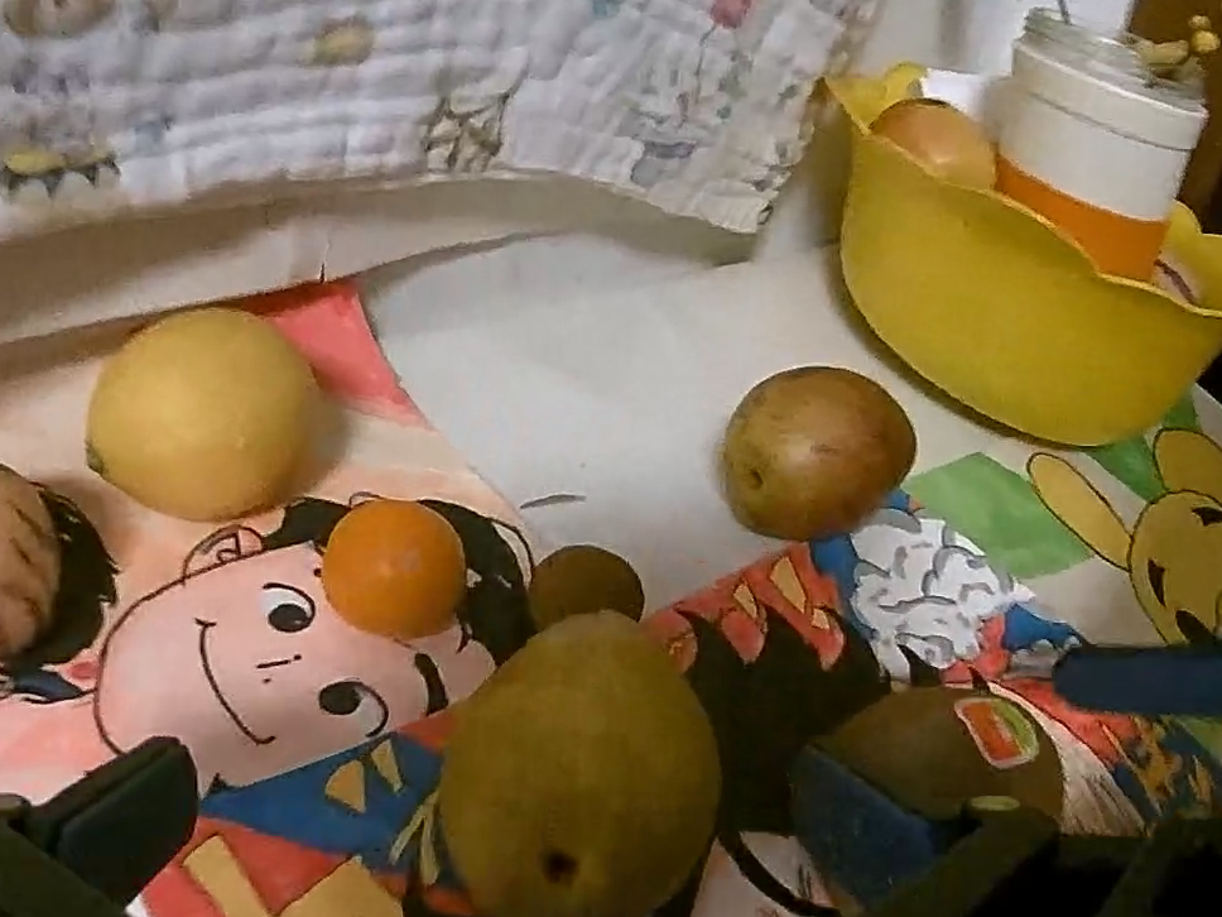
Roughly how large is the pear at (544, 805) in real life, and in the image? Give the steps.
True span ≈ 5.4 cm
Edge pixels: (455, 865), (699, 703)
Span in the image = sqrt((699 - 455)^2 + (865 - 703)^2) = 293 px
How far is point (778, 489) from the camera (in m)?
0.257
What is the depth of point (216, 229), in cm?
25.2
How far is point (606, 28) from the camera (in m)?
0.263
